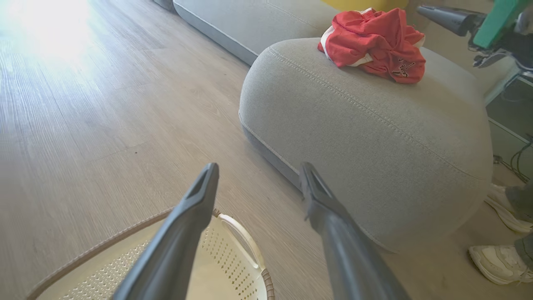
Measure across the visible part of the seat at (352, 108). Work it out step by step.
True span ≈ 51.3 cm
Edge pixels: (266, 47), (482, 200)
Apparent span = √((482 − 266)² + (200 − 47)²) = 265 px
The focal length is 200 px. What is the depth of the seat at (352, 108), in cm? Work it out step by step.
Depth = focal length × true span / apparent span = 200 × 51.3 / 265 = 38.7 cm
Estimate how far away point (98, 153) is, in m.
0.546
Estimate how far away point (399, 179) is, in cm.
36.2
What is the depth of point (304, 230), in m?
0.542
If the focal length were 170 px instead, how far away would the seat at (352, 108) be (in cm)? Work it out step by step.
Depth = focal length × true span / apparent span = 170 × 51.3 / 265 = 32.9 cm
